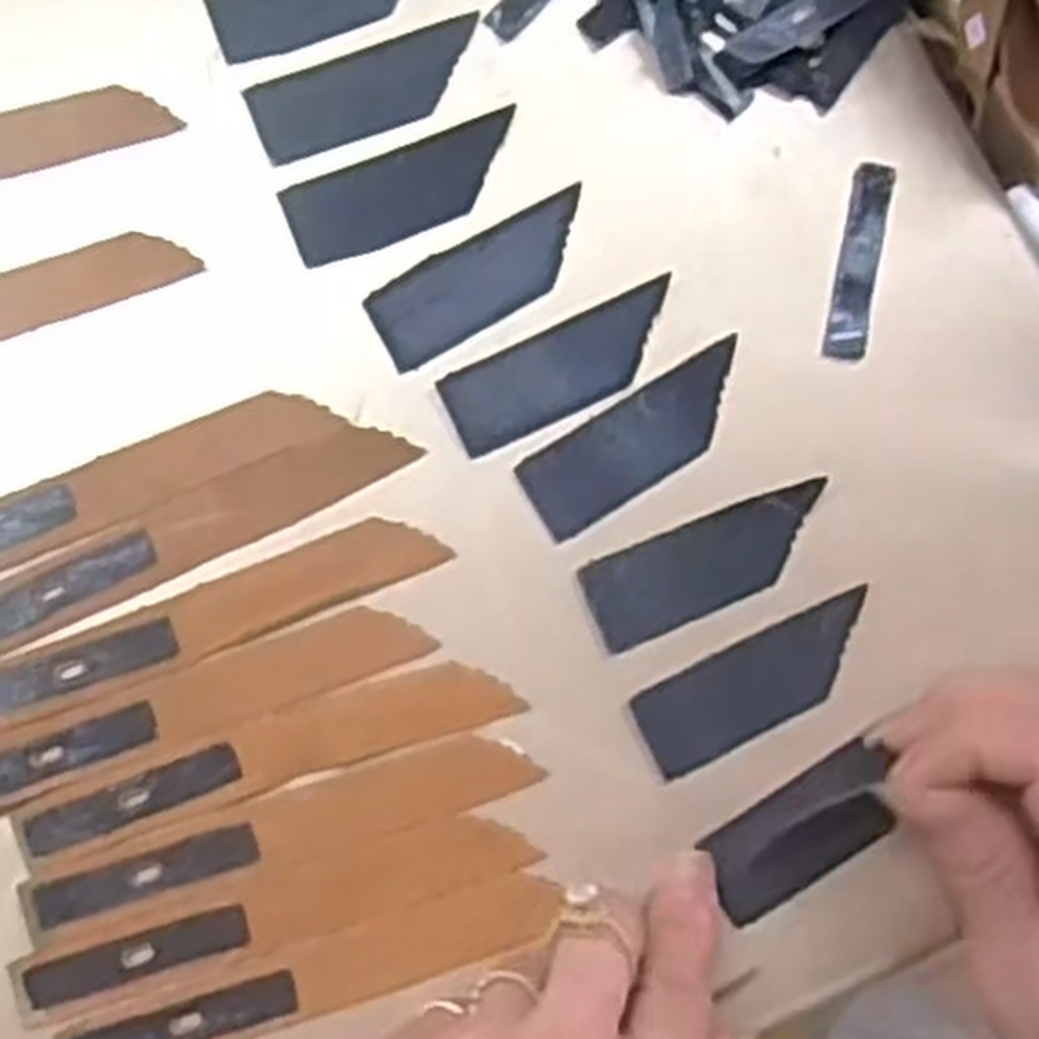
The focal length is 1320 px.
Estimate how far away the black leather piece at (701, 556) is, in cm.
33.4
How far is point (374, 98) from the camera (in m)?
0.351
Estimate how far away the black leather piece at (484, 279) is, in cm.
34.5
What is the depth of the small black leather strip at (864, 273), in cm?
34.8
